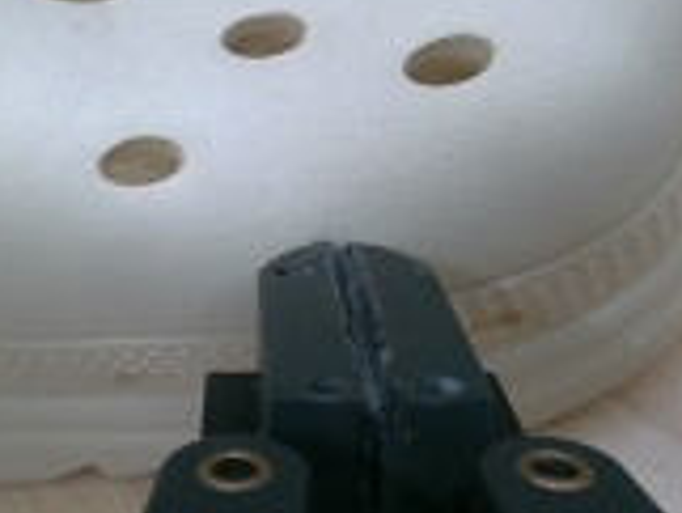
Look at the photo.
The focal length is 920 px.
nearer of pixel (679, 400) and pixel (133, 19) = Pixel (133, 19).
range pixel (679, 400) to pixel (387, 197) = 7.0 cm.
pixel (374, 290) depth = 9.5 cm.
closer: pixel (590, 120) or pixel (573, 472) = Pixel (573, 472).
pixel (629, 36) distance from lens = 10.8 cm.
depth at pixel (387, 197) = 10.3 cm.
